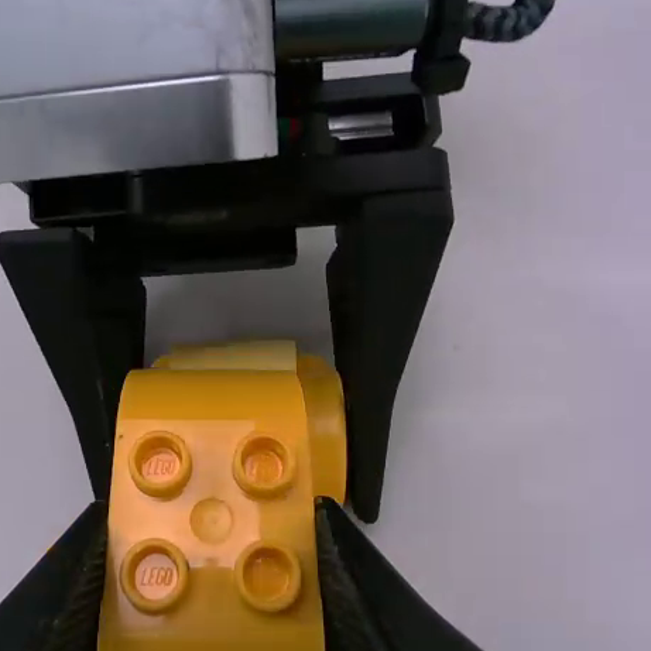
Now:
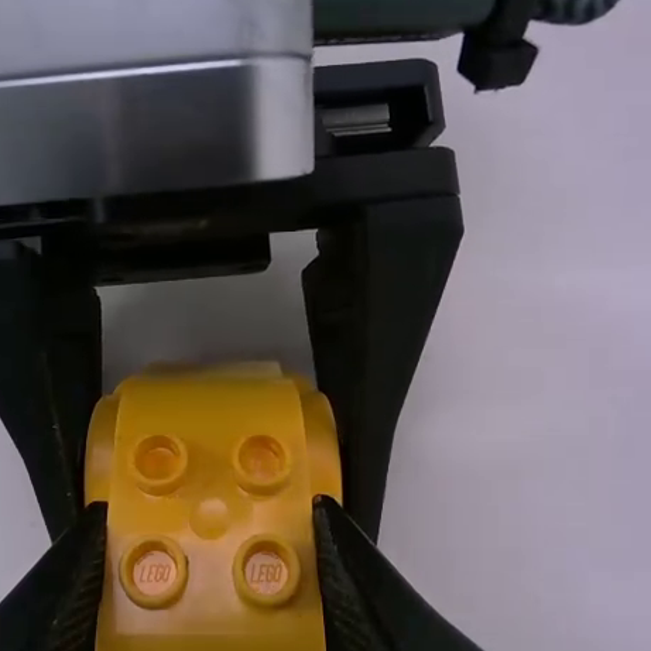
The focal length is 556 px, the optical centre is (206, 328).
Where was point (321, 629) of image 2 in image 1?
on the gripper
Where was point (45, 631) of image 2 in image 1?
on the gripper
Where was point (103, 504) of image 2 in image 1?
on the gripper
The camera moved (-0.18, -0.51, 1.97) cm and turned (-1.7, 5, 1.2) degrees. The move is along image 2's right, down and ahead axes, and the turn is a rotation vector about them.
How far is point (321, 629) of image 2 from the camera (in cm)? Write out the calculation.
Same point in image 1: it moves with the camera, so can't triangulate
Depth ≈ 7.8 cm
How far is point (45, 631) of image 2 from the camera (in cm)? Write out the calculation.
Same point in image 1: it moves with the camera, so can't triangulate
Depth ≈ 6.0 cm
